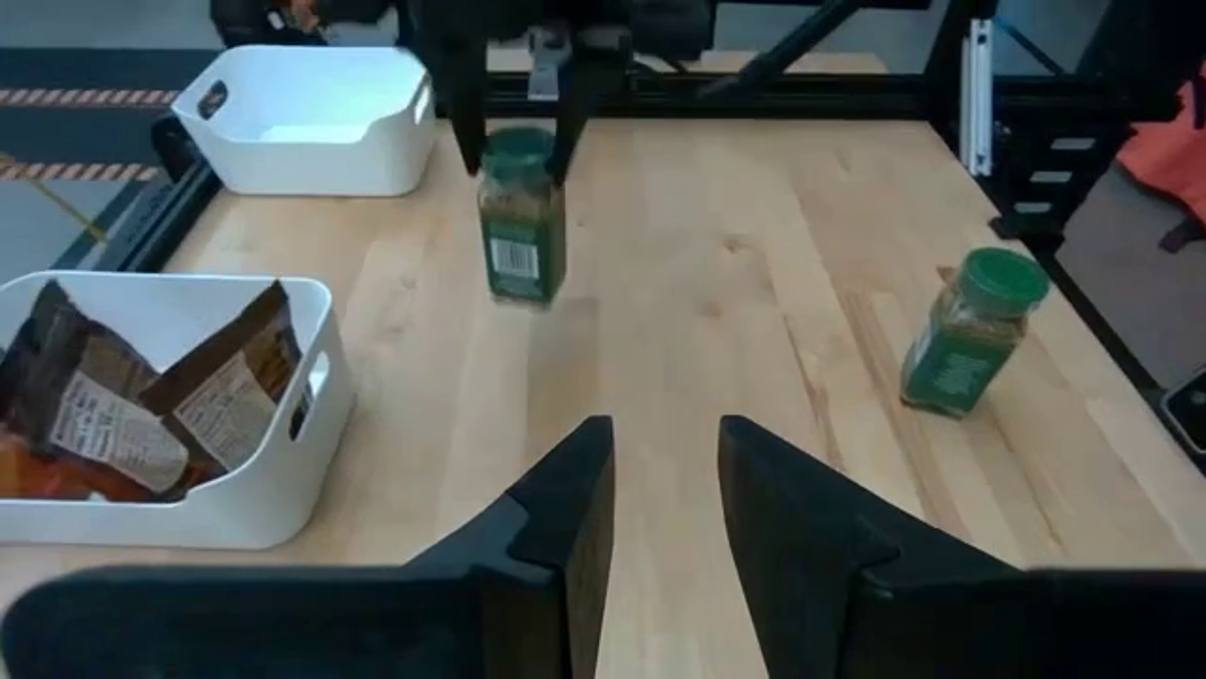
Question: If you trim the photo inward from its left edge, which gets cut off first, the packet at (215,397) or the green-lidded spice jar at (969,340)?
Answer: the packet

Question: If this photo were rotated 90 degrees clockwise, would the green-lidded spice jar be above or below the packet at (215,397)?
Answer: below

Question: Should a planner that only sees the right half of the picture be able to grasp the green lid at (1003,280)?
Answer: yes

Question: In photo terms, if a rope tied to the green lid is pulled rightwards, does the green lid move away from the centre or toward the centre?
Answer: away from the centre

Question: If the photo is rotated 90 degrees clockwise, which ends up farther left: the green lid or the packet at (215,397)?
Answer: the packet

